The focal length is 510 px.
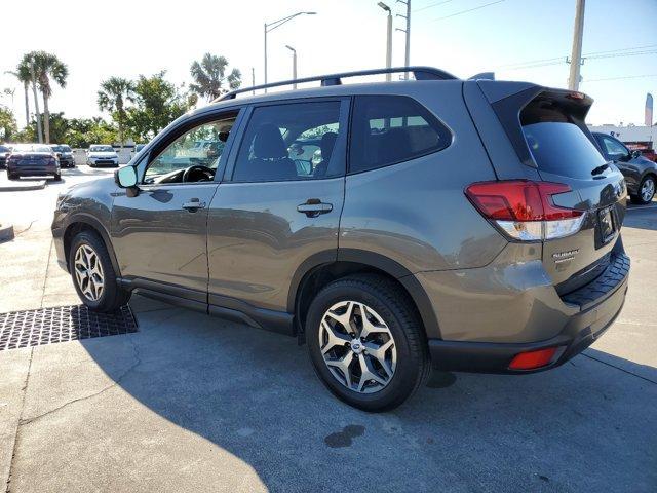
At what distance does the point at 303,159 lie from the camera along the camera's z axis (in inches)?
122

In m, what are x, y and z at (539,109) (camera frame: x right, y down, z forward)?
(1.12, -0.73, 2.71)

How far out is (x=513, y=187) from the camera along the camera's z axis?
2.29m

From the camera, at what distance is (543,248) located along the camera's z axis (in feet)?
7.52

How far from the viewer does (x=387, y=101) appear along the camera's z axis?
110 inches

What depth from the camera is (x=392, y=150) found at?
8.82ft

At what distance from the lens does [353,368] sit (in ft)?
9.64

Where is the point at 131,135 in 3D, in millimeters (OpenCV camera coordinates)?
(-20217, -11455, 52469)

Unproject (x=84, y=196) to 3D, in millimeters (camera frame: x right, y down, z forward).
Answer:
(-2096, -428, 4387)

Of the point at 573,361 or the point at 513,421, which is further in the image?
the point at 573,361

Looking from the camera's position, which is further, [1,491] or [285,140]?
[285,140]

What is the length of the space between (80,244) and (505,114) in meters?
3.72

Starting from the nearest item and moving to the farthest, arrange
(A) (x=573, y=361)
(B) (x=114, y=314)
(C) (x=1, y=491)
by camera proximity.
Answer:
(C) (x=1, y=491) → (A) (x=573, y=361) → (B) (x=114, y=314)

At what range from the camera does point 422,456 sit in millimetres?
2496

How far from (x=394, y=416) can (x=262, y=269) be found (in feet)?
3.82

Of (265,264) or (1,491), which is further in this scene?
(265,264)

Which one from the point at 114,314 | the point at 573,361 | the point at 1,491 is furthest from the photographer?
the point at 114,314

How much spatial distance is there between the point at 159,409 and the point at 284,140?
1789 millimetres

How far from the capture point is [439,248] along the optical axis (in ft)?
7.97

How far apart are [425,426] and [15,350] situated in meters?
2.99

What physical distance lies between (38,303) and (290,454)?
351 cm

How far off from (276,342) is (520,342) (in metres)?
2.07

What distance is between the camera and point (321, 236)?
279 cm
